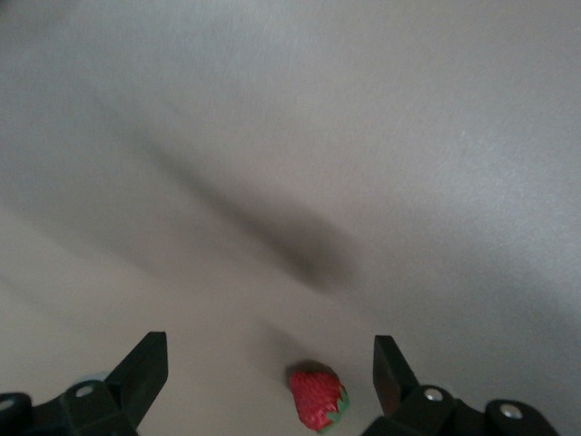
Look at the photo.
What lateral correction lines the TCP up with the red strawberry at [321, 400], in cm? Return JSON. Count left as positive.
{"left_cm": -2.7}

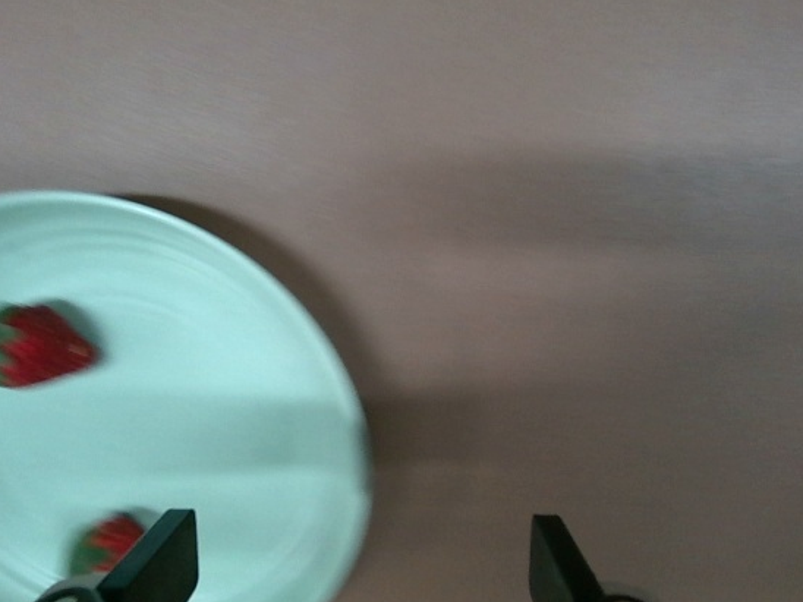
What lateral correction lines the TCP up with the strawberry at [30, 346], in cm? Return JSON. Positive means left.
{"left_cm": 11.7}

